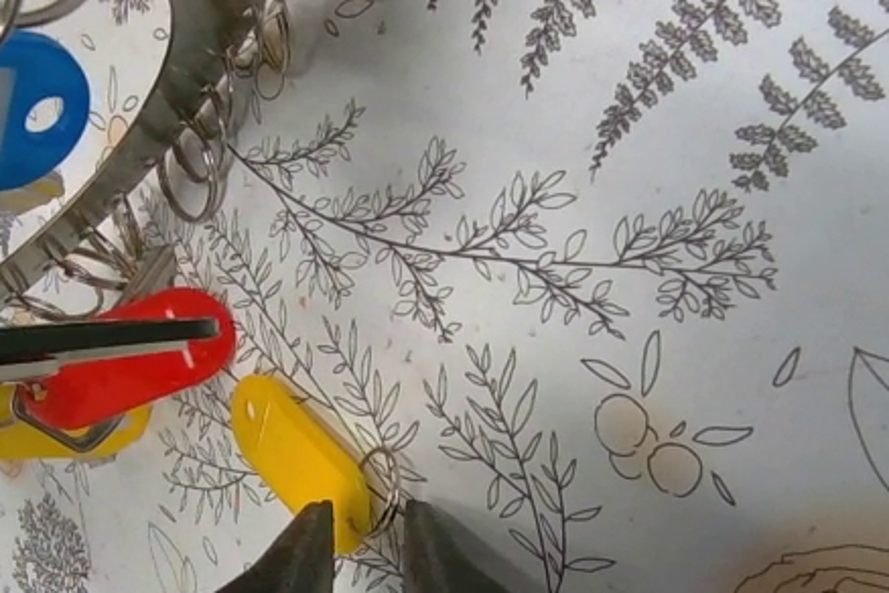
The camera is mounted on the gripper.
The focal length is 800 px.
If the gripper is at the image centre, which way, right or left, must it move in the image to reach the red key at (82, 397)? left
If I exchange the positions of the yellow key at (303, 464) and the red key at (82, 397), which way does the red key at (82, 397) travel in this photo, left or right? right
